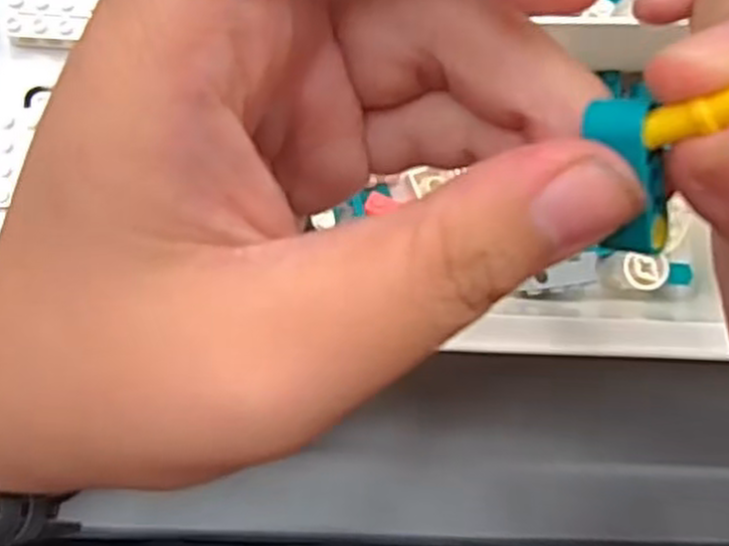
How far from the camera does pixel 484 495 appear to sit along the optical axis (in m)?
0.319

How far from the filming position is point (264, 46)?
94 millimetres

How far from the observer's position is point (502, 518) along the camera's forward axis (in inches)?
12.58

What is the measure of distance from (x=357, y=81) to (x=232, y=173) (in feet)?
0.109

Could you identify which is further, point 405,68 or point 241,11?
point 405,68

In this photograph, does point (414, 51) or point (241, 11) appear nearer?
point (241, 11)

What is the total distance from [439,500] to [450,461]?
0.015 metres

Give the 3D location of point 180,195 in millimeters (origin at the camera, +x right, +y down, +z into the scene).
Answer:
(-24, -10, 96)

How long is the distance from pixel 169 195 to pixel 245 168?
10 millimetres

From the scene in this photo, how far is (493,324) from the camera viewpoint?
23.9cm

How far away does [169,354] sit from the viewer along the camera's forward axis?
0.098 metres

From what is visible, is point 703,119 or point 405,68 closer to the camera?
point 703,119

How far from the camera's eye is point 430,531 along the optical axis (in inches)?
12.50

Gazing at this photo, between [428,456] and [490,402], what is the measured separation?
3.2 cm

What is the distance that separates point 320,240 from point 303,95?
0.087ft

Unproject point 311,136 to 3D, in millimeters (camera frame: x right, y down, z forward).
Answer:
(-9, -22, 123)

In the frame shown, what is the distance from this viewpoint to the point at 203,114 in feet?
0.301

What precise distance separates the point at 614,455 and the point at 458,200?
24.0 centimetres

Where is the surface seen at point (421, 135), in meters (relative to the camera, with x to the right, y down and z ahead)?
(0.009, -0.023, 0.127)

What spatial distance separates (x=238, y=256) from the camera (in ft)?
0.328

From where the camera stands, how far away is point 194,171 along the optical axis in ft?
0.311
